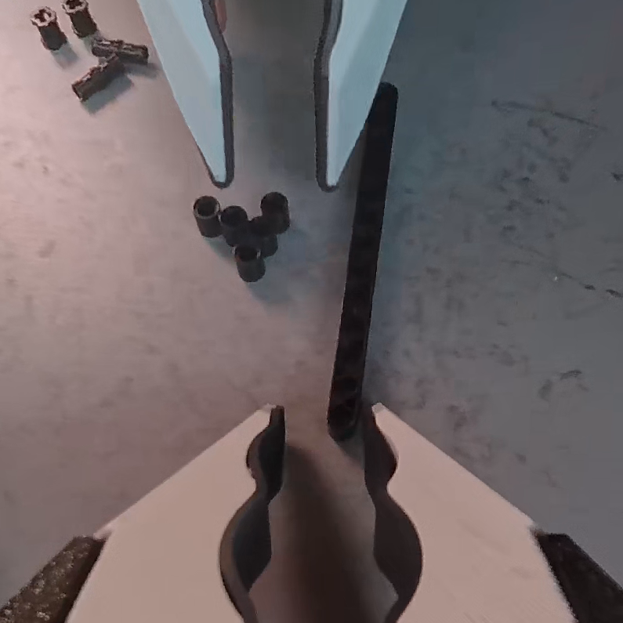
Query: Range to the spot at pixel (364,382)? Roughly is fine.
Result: Roughly 16 centimetres.
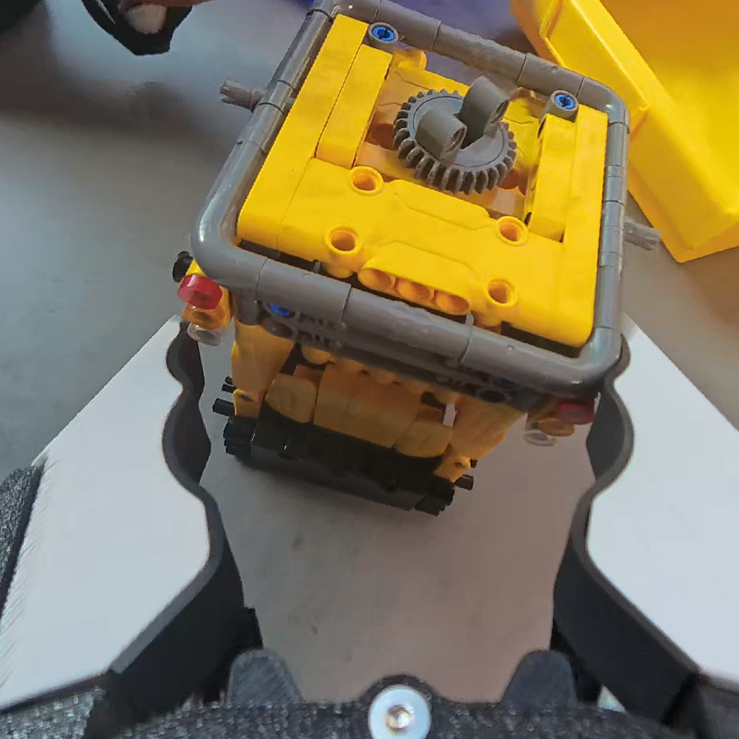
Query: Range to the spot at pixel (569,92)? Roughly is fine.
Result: Roughly 13 centimetres.
